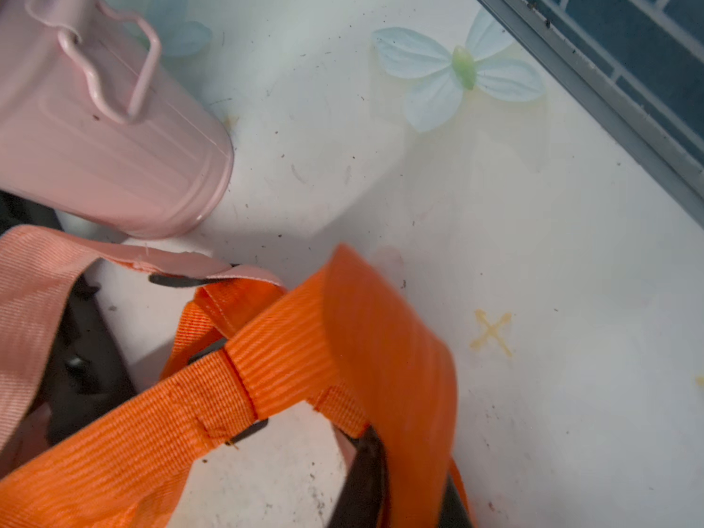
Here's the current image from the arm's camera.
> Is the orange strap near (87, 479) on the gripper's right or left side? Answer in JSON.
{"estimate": "left"}
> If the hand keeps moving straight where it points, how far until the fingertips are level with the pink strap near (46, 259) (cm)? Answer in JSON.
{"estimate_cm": 7.9}
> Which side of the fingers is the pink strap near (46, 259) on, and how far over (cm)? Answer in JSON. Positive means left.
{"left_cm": 17.6}
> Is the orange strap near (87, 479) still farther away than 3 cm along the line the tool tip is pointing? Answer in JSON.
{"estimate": false}
